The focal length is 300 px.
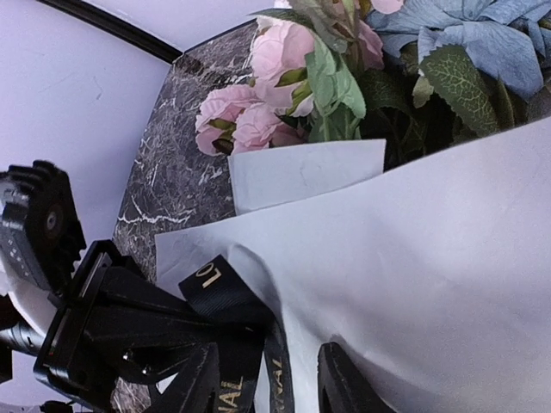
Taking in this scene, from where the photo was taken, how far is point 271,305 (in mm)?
131

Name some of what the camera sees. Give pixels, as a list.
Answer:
- ribbon strand [277, 366]
- paper [430, 232]

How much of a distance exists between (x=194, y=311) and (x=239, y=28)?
1.329 ft

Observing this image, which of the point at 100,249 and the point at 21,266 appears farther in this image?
the point at 100,249

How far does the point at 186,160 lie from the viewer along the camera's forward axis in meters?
0.38

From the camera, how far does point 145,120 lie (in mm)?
588

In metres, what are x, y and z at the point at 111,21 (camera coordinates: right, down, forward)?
(-0.321, -0.382, 0.464)

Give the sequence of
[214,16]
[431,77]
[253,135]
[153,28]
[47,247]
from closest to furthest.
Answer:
[431,77]
[47,247]
[253,135]
[214,16]
[153,28]

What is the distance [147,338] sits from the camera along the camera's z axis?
0.410ft

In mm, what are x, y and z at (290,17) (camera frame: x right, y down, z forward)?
(10, -82, 109)

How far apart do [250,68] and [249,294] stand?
295mm

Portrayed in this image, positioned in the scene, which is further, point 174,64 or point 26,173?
point 174,64

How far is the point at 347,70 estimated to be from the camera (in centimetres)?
10.9

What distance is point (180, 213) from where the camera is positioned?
361 millimetres

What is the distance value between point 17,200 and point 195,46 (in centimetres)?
51.7

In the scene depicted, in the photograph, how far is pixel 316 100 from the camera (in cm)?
15.4

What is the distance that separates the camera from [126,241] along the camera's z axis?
47.6 cm

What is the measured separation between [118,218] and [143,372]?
0.46 meters
